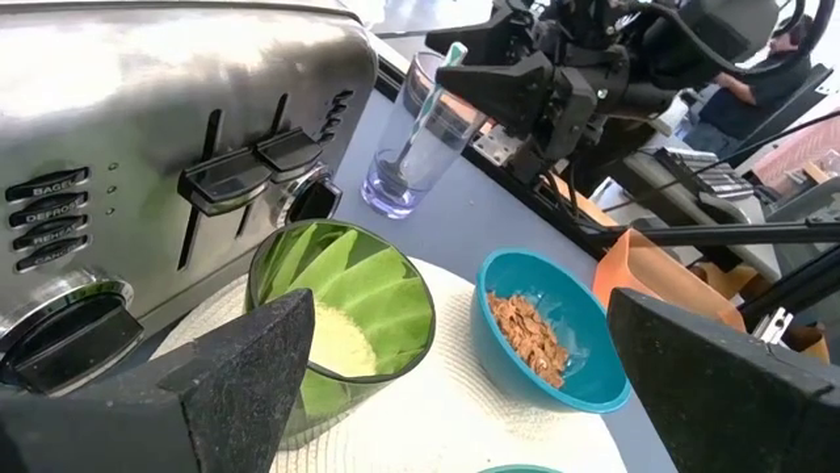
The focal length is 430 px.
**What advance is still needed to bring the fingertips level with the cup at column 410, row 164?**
12.4 in.

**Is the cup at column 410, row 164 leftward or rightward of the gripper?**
Left.

